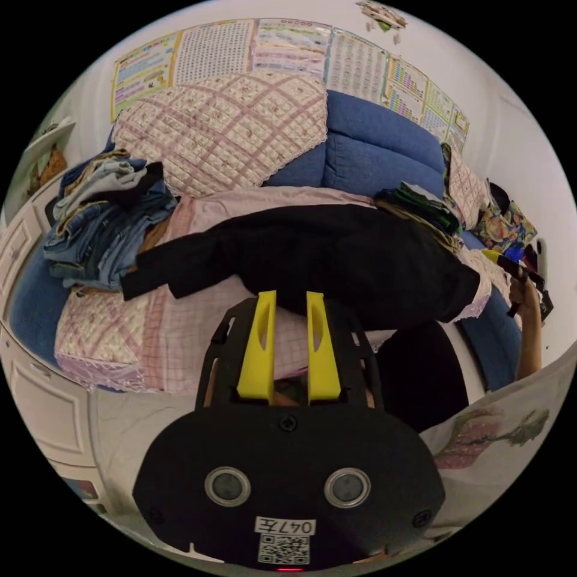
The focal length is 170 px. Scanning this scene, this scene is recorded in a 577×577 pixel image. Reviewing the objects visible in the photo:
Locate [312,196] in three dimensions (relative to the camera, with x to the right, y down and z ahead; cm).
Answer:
(9.8, -44.9, 70.2)

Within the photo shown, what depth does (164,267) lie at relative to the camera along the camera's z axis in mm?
316

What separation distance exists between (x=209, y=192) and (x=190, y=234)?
1.233ft

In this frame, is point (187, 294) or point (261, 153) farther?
point (261, 153)

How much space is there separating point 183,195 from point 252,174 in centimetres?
30.8

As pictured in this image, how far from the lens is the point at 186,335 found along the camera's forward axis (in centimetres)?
29.1

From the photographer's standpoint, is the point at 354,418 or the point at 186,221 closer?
the point at 354,418

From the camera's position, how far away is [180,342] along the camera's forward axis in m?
0.282

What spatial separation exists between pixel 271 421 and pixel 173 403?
1023 millimetres

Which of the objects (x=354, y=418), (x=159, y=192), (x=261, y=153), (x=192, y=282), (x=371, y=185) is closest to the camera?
(x=354, y=418)

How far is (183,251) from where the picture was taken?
0.337 m

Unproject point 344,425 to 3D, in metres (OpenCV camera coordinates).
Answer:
(0.018, 0.044, 0.045)

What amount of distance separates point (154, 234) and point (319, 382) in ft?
2.259

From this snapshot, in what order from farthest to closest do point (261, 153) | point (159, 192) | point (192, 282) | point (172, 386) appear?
point (261, 153) > point (159, 192) > point (192, 282) > point (172, 386)

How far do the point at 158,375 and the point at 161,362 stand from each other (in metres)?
0.028

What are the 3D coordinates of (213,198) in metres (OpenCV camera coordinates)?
(-0.329, -0.404, 0.604)

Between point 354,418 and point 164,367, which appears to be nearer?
point 354,418

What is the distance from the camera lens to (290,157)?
0.595m

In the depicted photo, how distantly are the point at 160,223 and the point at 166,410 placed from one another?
3.015ft

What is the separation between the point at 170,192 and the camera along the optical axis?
541 millimetres

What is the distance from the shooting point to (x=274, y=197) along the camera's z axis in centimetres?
63.9

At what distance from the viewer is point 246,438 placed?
4.2cm

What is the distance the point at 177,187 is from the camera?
0.540 m
